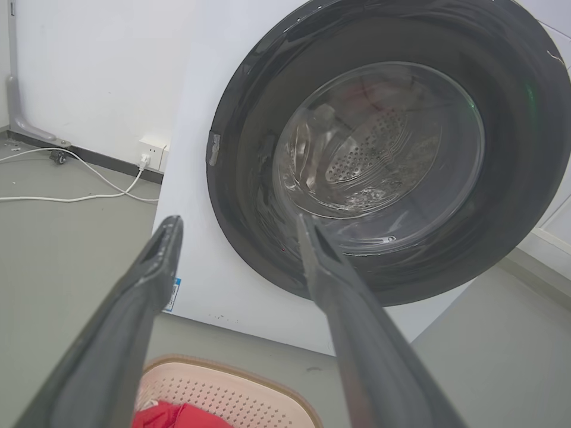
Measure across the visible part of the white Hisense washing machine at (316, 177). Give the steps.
Physical span ≈ 56.6 cm
Endpoints: (165, 177), (561, 177)
Apparent span = 561 − 165 = 396 px
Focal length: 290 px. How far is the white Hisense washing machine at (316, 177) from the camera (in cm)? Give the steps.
Depth = focal length × physical span / apparent span = 290 × 56.6 / 396 = 41.4 cm
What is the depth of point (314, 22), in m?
0.331
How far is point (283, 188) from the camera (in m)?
0.481
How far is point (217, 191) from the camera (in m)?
0.444
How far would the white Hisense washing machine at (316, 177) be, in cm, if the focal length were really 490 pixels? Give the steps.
Depth = focal length × physical span / apparent span = 490 × 56.6 / 396 = 70.0 cm
